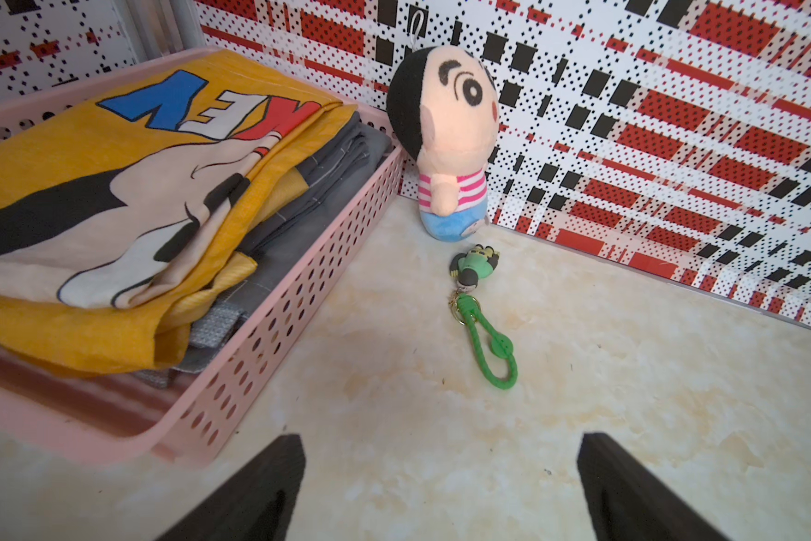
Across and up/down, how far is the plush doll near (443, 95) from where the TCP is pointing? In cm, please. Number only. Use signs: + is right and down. (0.2, -9.5)
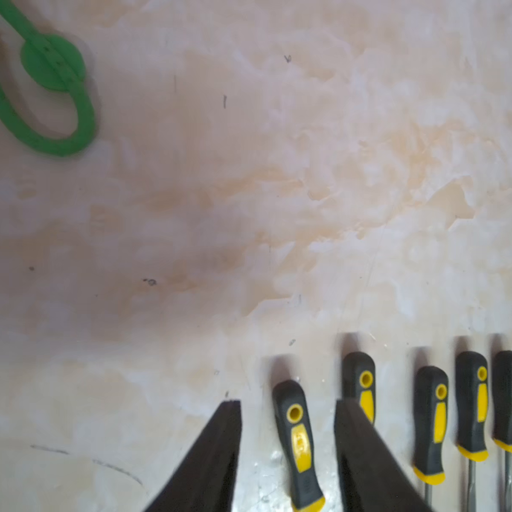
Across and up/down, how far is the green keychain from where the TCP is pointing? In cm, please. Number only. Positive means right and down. (-9.8, -10.0)
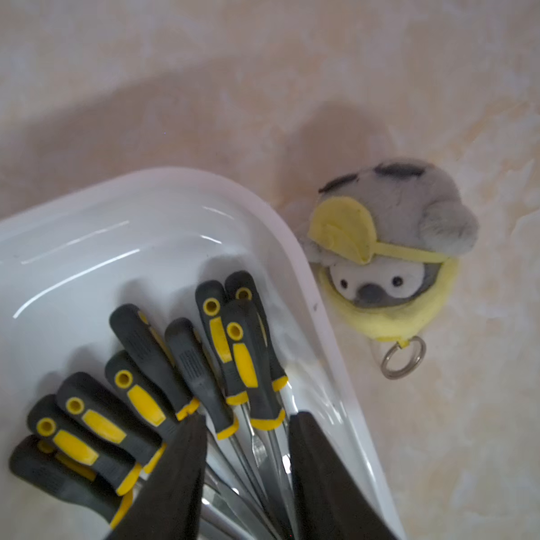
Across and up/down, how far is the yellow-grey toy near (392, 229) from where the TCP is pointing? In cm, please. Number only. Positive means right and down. (6.1, -4.4)
